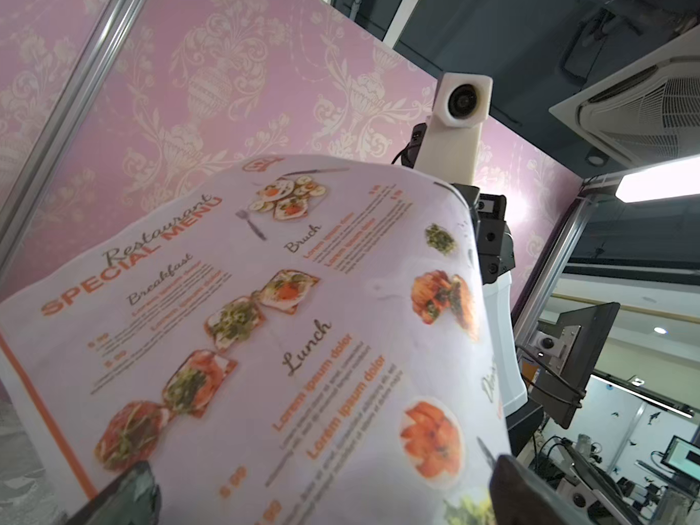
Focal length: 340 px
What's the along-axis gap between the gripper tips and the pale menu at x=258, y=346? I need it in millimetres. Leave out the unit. 48
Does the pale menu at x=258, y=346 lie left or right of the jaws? left
